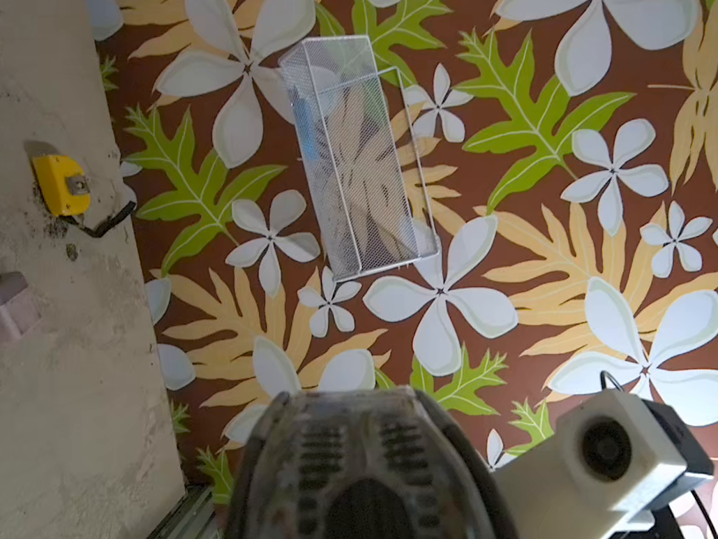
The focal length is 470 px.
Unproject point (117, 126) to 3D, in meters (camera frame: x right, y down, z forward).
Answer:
(-0.365, -0.198, 0.741)

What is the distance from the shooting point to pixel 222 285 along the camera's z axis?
28.72 inches

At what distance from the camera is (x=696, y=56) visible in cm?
67.4

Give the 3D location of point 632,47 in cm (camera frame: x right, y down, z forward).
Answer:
(38.4, -28.8, 68.1)

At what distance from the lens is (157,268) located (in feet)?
2.42

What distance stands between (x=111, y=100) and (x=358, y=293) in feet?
1.52

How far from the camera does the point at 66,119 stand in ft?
1.87

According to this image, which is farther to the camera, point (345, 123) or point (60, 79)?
point (345, 123)

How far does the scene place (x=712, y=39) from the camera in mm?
673

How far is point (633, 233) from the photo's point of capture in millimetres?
675

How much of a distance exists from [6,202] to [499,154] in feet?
1.94

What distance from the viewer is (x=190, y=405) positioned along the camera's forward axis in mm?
734

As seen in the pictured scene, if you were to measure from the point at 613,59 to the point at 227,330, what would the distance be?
2.206 feet

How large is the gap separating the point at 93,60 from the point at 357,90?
13.83 inches

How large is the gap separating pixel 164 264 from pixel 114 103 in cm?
23.5

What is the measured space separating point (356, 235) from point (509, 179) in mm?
233

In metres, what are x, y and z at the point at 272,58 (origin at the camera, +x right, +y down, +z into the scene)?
(-0.126, -0.285, 0.723)

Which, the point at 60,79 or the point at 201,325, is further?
the point at 201,325

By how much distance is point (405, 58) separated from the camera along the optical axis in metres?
0.70

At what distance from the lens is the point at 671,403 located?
0.67m
